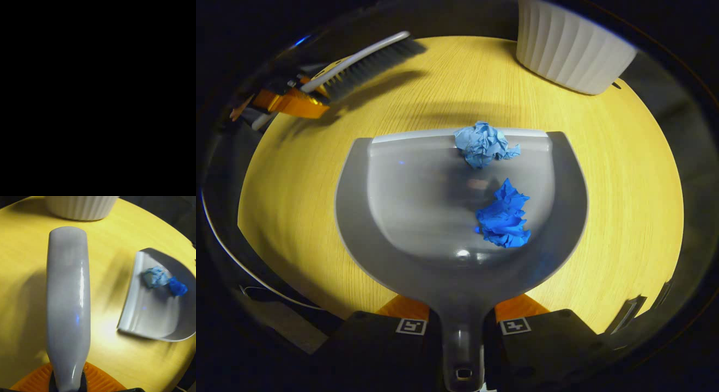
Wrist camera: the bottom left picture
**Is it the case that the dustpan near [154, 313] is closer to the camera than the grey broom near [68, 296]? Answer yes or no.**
no

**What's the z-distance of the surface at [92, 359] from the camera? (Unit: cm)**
It's roughly 16.4 cm from the lens.

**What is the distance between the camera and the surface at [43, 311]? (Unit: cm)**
16.0 cm, roughly.

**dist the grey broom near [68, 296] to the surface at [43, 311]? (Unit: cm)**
It's about 9.3 cm.

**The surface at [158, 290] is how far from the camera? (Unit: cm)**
I'd estimate 22.1 cm.

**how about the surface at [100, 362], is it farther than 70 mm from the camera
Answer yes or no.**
yes

